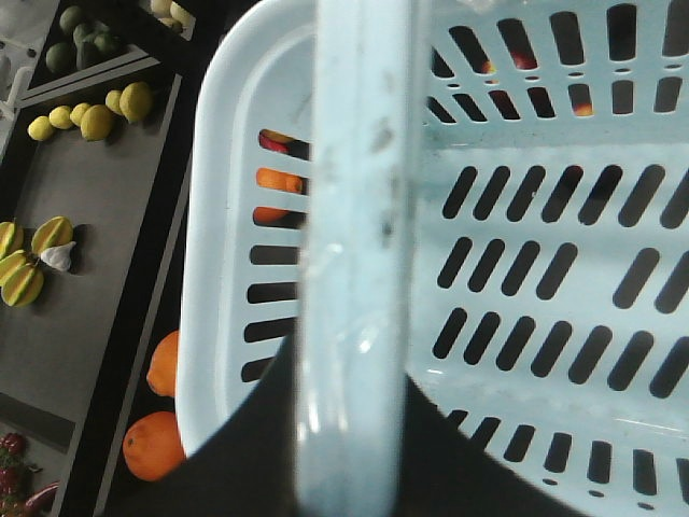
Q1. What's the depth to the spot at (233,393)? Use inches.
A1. 8.9 inches

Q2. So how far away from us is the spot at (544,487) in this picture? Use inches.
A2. 9.3 inches

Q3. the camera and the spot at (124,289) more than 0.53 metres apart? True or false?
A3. true

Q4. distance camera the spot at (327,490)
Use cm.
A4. 6.6 centimetres

